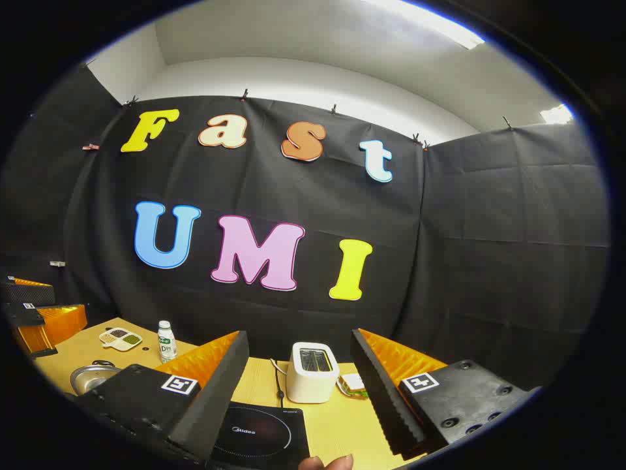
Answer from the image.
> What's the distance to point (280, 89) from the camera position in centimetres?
113.6 cm
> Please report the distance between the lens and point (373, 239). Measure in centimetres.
102.5 cm
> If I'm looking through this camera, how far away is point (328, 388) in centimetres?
42.1 cm
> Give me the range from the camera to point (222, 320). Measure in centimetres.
81.1 cm
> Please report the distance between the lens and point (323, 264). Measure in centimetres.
95.2 cm
